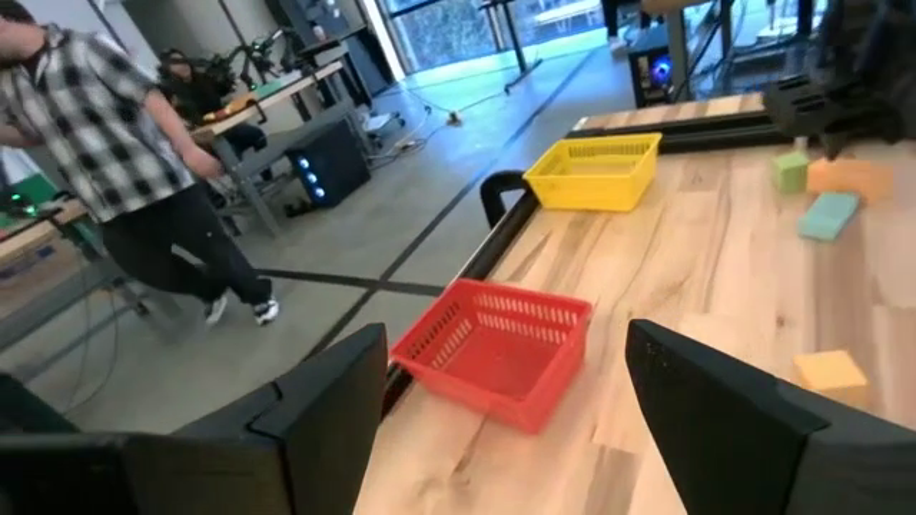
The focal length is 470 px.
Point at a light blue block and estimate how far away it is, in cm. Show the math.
Location: (835, 206)
Edge pixels: (813, 203), (843, 227)
Span in pixels = √((843 − 813)² + (227 − 203)²) = 38 px
Real span ≈ 3.8 cm
Distance from the camera = focal length × real span / span in pixels = 470 × 3.8 / 38 = 47.0 cm
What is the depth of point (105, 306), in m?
3.191
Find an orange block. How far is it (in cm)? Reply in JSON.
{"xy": [840, 176], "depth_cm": 47.1}
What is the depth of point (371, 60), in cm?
479.3
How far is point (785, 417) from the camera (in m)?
0.061
